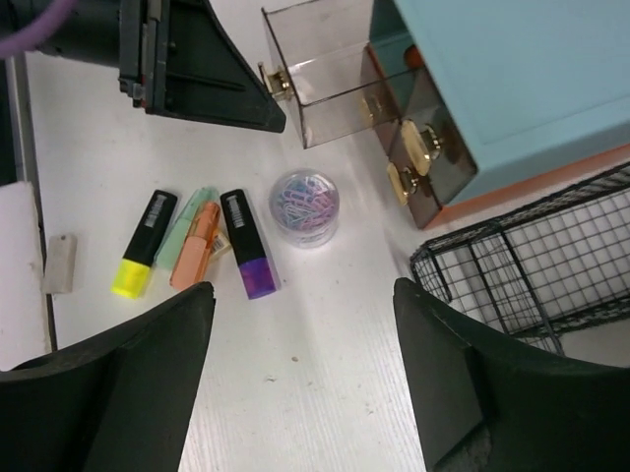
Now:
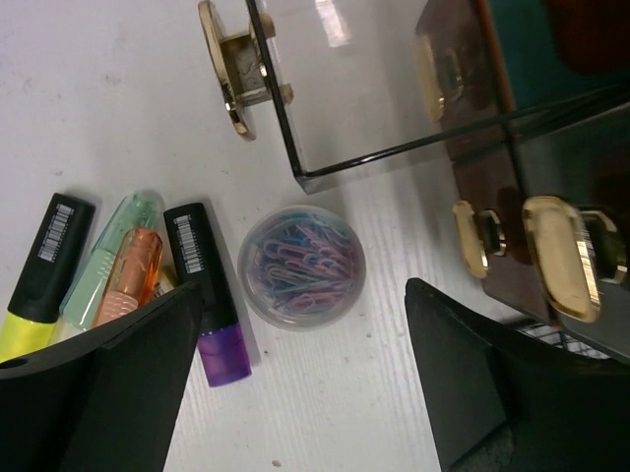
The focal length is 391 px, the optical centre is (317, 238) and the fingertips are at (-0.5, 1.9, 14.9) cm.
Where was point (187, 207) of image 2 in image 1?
[234, 192]
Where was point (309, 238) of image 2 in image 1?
[307, 187]
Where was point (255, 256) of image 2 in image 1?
[277, 199]
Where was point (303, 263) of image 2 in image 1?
[304, 202]
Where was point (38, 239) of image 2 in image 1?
[145, 214]
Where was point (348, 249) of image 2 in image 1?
[329, 191]
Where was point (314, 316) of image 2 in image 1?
[313, 229]
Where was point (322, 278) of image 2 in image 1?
[316, 211]
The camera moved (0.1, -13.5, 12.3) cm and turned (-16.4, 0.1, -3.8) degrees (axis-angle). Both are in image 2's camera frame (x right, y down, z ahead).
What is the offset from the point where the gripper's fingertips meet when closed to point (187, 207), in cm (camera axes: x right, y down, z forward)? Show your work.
Same point in image 1: (234, 192)
Lens distortion: small
With the camera's turn undone = (234, 192) rotated by (16.4, -0.1, 3.8) degrees = (234, 65)
Shift in y = 65 - 207 = -142 px
Pixels from centre = 65 - 238 = -173 px
Depth = (focal length · move down - pixels from centre · move ahead) / shift = (391 · (-13.5) - (-173) · 12.3) / (-142) = (-5278.5 - (-2127.9)) / (-142) = -3150.6 / (-142) = 22.2 cm
Right of the camera = (x - centre x) · depth / focal length = (187 - 317) · 22.2 / 391 = -7.4 cm
Down from the camera = (y - centre y) · depth / focal length = (207 - 238) · 22.2 / 391 = -1.8 cm
From the fingertips = (right, down, depth) - fingertips = (-7.4, -1.8, 22.2) - (-0.5, 1.9, 14.9) = (-6.9, -3.7, 7.3) cm
Between the fingers? no
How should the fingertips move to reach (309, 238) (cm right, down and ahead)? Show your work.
Same point in image 1: (307, 187)
Lens distortion: small
With the camera's turn undone = (307, 187) rotated by (16.4, -0.1, 3.8) degrees = (313, 65)
Shift in y = 65 - 238 = -173 px
Pixels from centre = 65 - 238 = -173 px
Depth = (focal length · move down - pixels from centre · move ahead) / shift = (391 · (-13.5) - (-173) · 12.3) / (-173) = (-5278.5 - (-2127.9)) / (-173) = -3150.6 / (-173) = 18.2 cm
Right of the camera = (x - centre x) · depth / focal length = (309 - 317) · 18.2 / 391 = -0.4 cm
Down from the camera = (y - centre y) · depth / focal length = (238 - 238) · 18.2 / 391 = 0.0 cm
From the fingertips = (right, down, depth) - fingertips = (-0.4, 0.0, 18.2) - (-0.5, 1.9, 14.9) = (0.1, -1.9, 3.3) cm
Between the fingers? no
